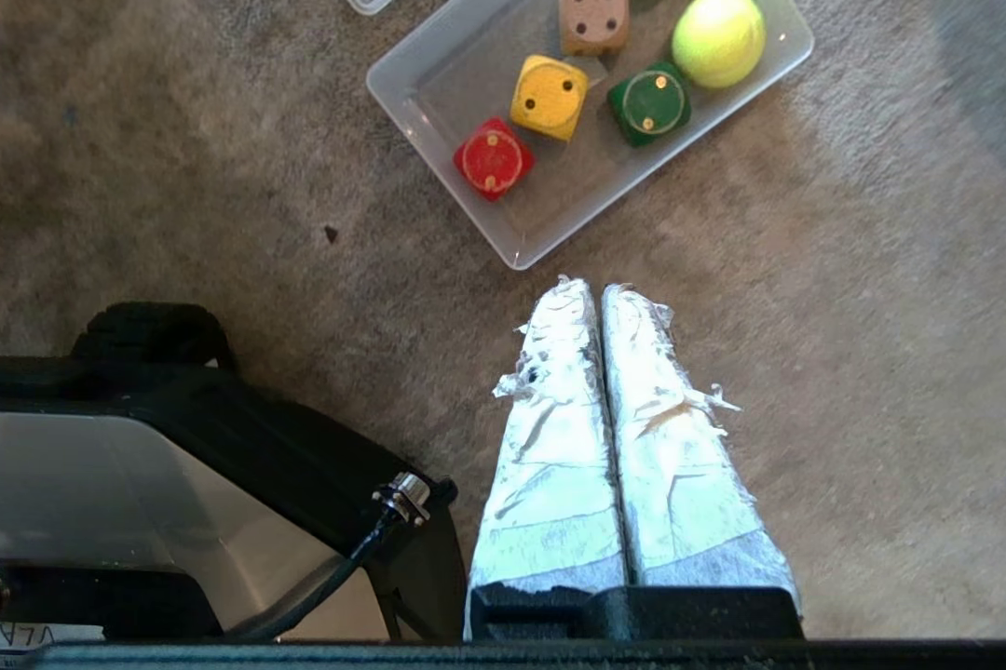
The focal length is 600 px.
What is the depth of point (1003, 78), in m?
0.48
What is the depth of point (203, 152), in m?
0.51
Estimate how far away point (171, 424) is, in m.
0.32
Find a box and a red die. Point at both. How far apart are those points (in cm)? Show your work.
Box: pixel (542, 244), depth: about 47.1 cm
Red die: pixel (493, 157), depth: about 45.7 cm
Gap in the image plane: about 7.5 cm
Depth gap = 47.1 - 45.7 = 1.4 cm
Total distance = sqrt(gap in the image plane^2 + depth gap^2) = sqrt(7.5^2 + 1.4^2) = 7.6 cm
